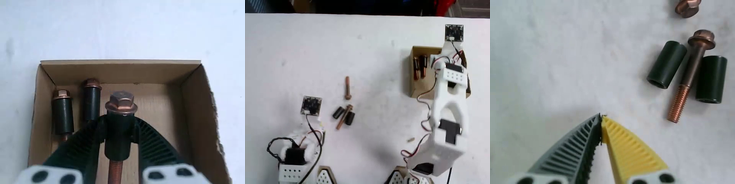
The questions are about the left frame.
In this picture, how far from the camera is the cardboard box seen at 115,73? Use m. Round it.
0.18 m

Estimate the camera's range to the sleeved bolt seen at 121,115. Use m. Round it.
0.11 m

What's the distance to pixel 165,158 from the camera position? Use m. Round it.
0.09 m

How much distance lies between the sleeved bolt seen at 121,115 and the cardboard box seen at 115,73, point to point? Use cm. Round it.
7 cm

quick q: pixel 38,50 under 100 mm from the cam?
No

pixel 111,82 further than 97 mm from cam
Yes

